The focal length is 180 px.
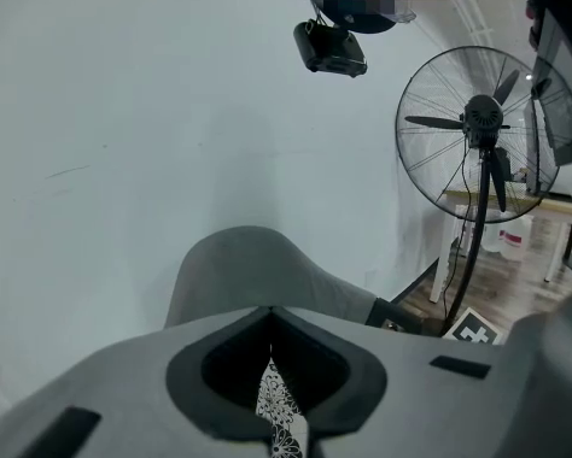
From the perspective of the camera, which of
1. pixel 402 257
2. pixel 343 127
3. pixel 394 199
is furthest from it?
pixel 402 257

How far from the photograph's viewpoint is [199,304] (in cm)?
36.2

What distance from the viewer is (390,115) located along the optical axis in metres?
0.781

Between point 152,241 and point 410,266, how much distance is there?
54.65 inches

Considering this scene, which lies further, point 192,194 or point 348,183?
point 348,183

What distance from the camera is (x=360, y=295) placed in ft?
1.383

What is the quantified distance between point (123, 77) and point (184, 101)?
19.0cm

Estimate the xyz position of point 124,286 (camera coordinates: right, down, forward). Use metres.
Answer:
(-0.422, 0.160, 0.370)

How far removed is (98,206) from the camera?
0.315m

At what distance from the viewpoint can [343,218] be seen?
2.293 feet

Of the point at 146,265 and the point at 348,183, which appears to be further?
the point at 348,183

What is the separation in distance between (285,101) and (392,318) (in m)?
0.672

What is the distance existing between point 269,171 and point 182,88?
343 mm

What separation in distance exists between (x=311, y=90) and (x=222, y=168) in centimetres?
43.0

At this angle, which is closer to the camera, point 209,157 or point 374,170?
point 209,157

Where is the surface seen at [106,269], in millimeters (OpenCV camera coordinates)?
(-460, 113, 342)

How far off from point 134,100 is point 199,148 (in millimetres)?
224

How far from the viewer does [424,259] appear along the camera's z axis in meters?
1.218

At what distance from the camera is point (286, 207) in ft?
1.874

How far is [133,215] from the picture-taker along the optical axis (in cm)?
36.4

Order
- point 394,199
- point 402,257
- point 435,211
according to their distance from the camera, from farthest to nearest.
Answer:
point 435,211 → point 402,257 → point 394,199

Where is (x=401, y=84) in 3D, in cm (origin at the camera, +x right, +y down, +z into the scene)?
(71.0, -84.2, 81.9)

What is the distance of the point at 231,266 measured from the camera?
0.421 m
